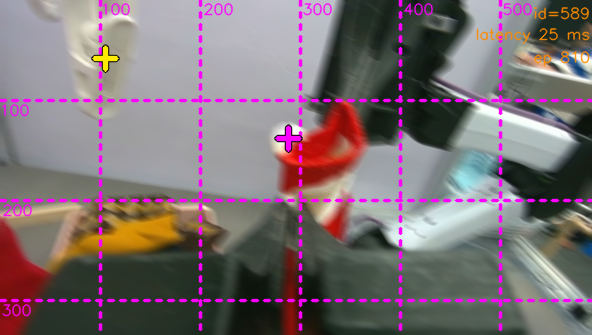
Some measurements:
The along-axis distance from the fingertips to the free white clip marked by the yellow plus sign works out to 3.6 cm.
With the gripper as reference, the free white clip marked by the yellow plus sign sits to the left.
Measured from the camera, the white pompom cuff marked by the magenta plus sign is 13.5 cm away.
